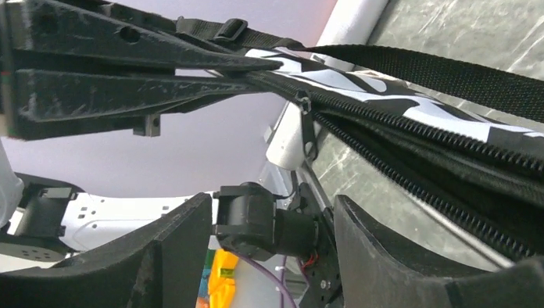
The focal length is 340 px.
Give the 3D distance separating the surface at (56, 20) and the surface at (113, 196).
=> ~65.7 cm
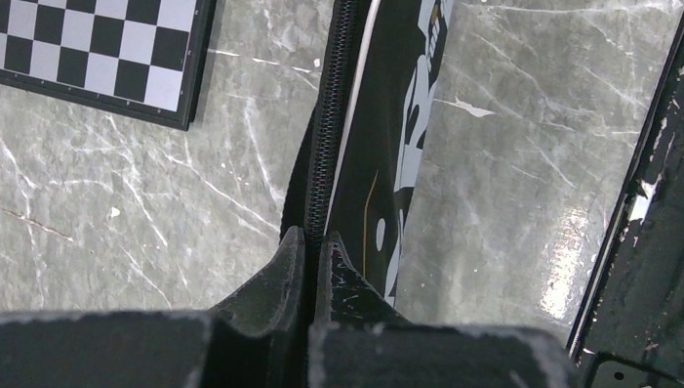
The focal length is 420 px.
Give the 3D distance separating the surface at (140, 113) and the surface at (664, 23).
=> ~42.7 cm
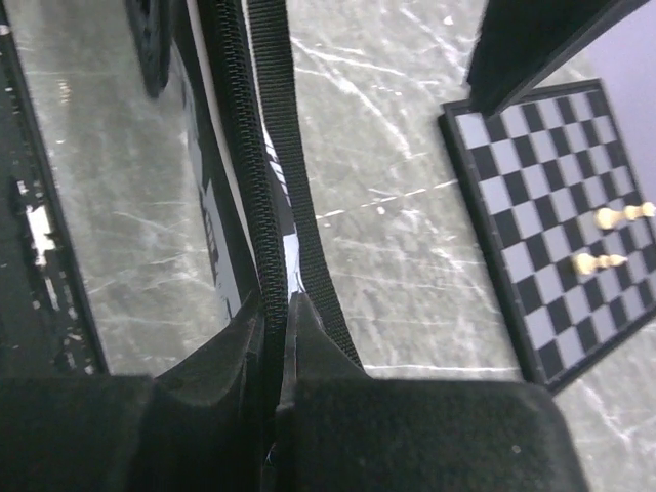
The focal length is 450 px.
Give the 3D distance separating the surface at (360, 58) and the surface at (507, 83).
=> ~34.1 cm
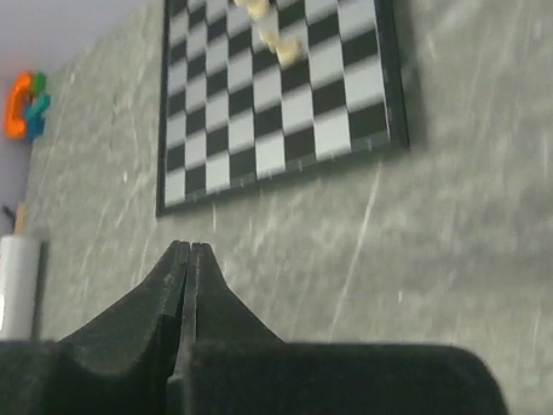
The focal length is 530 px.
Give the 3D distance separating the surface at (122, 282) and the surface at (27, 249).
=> ~23.0 cm
